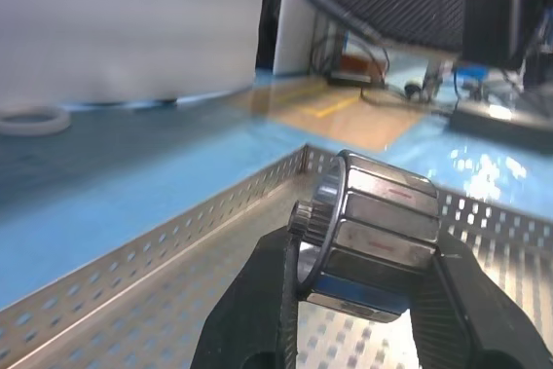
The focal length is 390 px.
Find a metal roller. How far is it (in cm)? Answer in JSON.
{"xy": [366, 228], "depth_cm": 7.7}
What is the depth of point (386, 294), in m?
0.081
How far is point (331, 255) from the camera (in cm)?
7.7
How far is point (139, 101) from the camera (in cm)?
63.8
